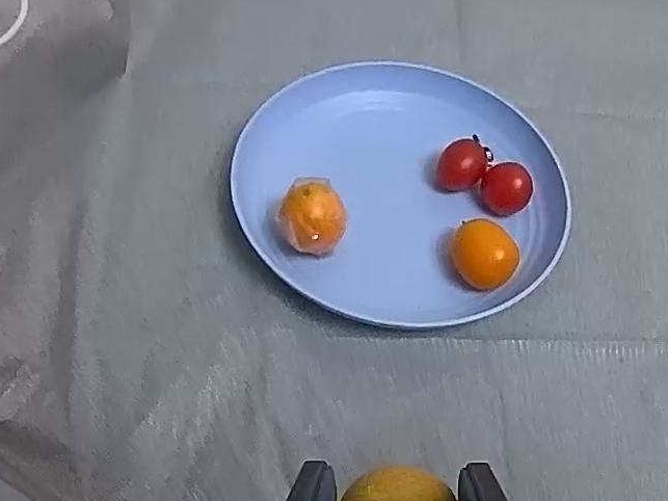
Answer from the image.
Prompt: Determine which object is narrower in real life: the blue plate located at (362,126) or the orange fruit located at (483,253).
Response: The orange fruit

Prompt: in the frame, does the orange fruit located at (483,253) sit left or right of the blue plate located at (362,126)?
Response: Right

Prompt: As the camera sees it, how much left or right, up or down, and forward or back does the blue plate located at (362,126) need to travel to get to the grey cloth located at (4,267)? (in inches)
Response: 6.1 inches left, 3.6 inches down, 6.1 inches back

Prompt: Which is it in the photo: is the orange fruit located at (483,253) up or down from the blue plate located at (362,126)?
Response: Down

